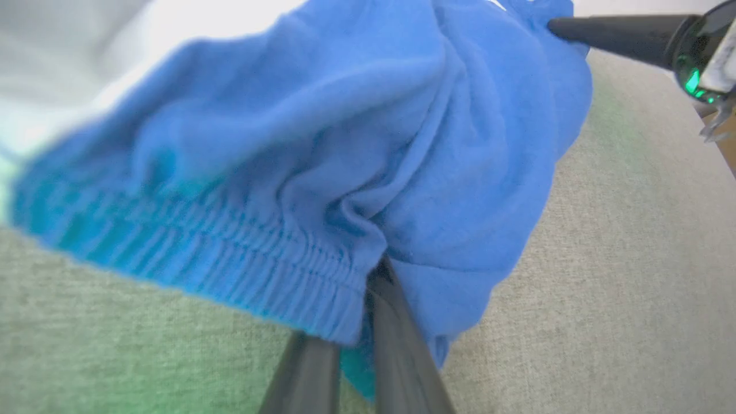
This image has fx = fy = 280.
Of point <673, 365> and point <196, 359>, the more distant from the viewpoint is point <673, 365>.
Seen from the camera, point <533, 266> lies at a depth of thirteen centimetres.
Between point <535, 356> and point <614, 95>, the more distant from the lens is point <614, 95>.
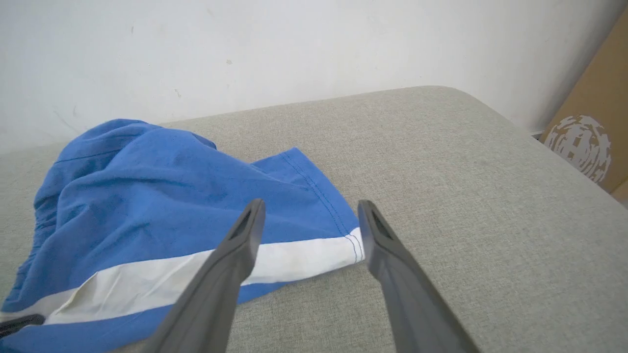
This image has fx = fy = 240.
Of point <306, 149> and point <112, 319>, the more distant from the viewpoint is point <306, 149>.
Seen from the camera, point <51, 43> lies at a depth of forty-one centimetres.
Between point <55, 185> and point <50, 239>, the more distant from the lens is point <55, 185>.
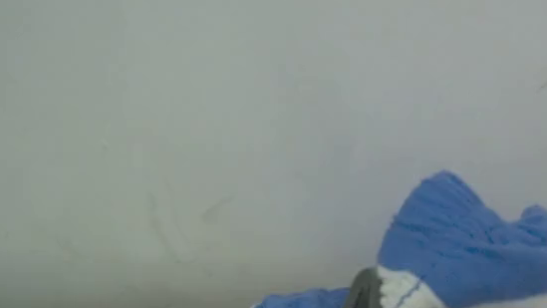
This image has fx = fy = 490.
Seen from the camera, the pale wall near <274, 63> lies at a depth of twenty-seven centimetres.
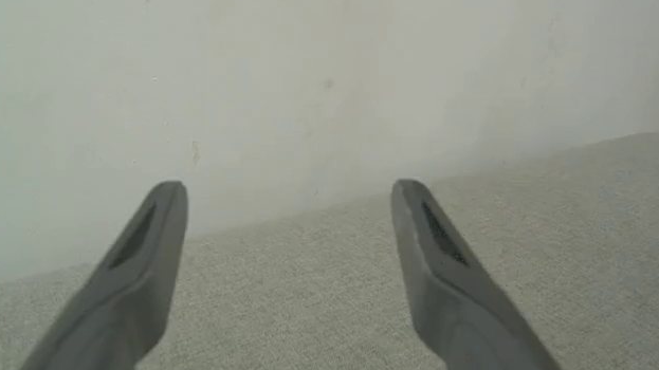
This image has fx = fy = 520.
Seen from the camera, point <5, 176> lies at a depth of thirty-five centimetres.
